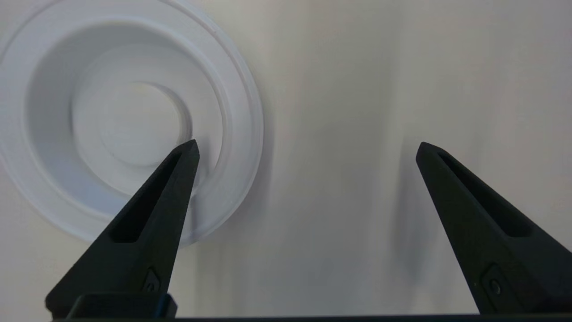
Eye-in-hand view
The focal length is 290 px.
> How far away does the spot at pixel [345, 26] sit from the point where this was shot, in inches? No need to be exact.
6 inches
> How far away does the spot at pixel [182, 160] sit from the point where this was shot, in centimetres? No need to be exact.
11 centimetres
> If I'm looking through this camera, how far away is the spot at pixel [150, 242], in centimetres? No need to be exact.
8 centimetres
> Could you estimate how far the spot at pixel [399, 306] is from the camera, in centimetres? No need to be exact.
19 centimetres
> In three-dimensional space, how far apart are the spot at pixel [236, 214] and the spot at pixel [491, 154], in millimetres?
158 millimetres
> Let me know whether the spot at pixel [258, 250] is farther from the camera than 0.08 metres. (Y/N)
Y
